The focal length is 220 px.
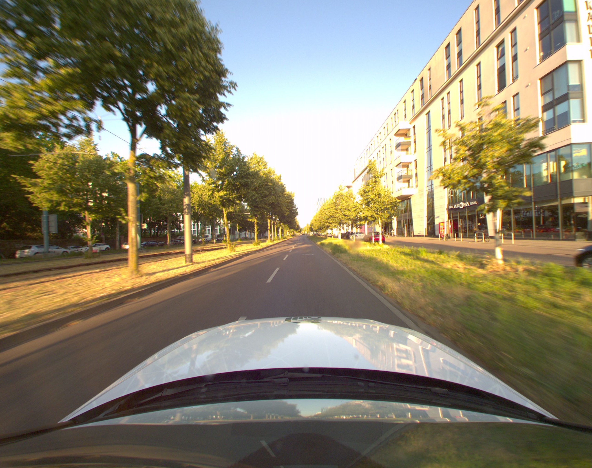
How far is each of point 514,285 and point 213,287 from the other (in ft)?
24.7

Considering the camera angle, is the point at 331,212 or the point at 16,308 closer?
the point at 16,308

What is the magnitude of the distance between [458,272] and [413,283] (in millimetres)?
1889

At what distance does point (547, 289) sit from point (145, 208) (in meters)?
47.1

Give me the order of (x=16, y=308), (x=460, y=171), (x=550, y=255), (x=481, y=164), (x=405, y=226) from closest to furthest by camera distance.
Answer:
(x=16, y=308)
(x=481, y=164)
(x=460, y=171)
(x=550, y=255)
(x=405, y=226)

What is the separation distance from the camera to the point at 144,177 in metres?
8.46

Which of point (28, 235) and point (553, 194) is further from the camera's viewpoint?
point (28, 235)

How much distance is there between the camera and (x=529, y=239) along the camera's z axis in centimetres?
1911

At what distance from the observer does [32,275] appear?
30.8ft

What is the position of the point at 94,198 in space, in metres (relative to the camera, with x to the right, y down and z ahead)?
(-15.81, -2.55, 17.01)

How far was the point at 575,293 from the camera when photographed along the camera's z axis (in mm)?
4157

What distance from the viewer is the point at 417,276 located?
6.28 m

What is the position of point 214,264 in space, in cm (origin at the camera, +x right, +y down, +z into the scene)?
(-414, 152, 1073)

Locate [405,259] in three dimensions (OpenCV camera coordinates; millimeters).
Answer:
(4580, 1162, 9671)

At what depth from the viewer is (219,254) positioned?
1717 cm

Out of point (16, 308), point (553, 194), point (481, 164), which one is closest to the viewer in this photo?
point (16, 308)

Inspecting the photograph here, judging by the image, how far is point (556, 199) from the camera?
1736cm

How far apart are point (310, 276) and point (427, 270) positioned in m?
3.76

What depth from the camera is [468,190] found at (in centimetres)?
789

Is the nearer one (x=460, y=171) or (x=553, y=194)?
(x=460, y=171)

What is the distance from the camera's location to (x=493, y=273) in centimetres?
663

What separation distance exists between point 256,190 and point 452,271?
79.1 ft

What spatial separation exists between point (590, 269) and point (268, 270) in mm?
9447
